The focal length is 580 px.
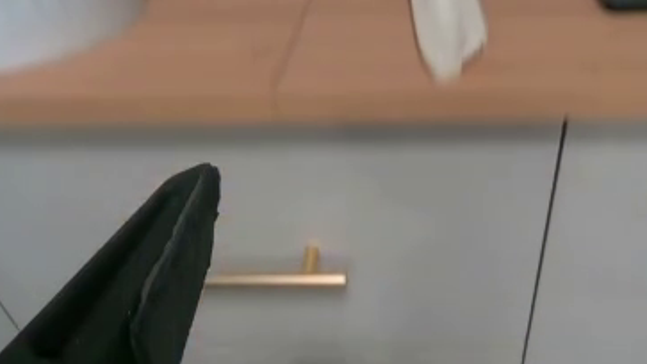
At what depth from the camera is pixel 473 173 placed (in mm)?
310

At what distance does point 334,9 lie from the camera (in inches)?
13.71

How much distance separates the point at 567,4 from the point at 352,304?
234mm

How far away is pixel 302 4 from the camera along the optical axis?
1.173 ft

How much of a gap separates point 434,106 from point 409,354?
0.23m

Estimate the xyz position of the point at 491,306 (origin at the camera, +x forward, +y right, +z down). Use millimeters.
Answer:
(385, 114, 84)

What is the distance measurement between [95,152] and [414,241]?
0.598ft

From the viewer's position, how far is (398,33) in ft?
1.03

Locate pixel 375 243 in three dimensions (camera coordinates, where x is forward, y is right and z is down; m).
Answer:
(0.354, 0.032, 0.037)

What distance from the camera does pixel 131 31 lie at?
345 mm

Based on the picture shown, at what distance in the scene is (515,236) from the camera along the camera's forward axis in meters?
0.34

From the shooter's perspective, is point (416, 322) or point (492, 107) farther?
point (416, 322)

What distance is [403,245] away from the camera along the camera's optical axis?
0.35 meters

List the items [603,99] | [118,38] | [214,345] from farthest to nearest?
[214,345], [118,38], [603,99]

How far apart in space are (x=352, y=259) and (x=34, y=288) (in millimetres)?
213

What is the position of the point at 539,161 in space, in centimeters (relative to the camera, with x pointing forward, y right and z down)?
(29.9, 11.4, -1.1)

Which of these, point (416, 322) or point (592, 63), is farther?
point (416, 322)

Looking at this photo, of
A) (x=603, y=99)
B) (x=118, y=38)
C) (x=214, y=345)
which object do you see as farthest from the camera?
(x=214, y=345)

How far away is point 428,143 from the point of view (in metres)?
0.30

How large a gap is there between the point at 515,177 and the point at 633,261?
0.11 m

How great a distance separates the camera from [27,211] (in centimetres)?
36.1

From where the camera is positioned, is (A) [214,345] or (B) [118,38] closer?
(B) [118,38]

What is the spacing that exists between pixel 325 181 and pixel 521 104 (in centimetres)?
11.4
